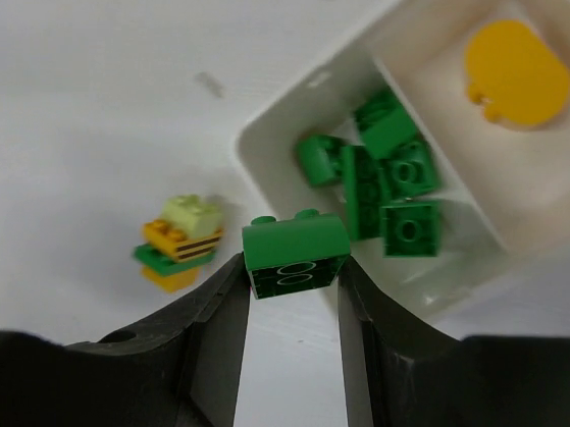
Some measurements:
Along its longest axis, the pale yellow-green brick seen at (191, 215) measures 4.3 centimetres.
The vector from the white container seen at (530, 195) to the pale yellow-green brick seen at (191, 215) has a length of 23.0 centimetres.
